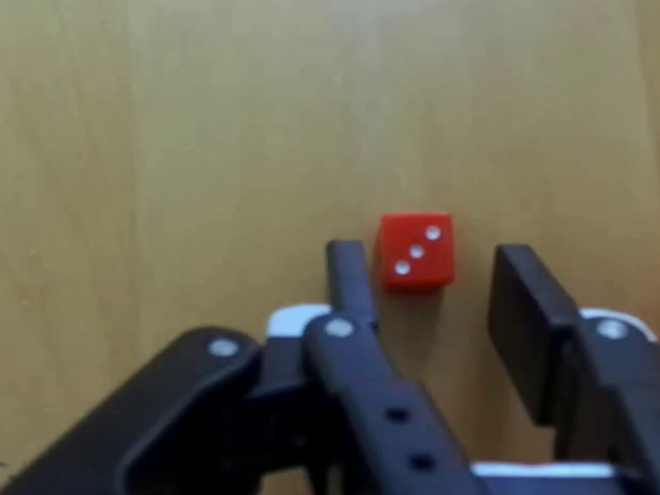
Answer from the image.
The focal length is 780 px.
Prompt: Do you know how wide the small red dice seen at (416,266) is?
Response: 17 millimetres

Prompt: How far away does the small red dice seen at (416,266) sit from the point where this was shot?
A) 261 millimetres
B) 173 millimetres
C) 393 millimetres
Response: B

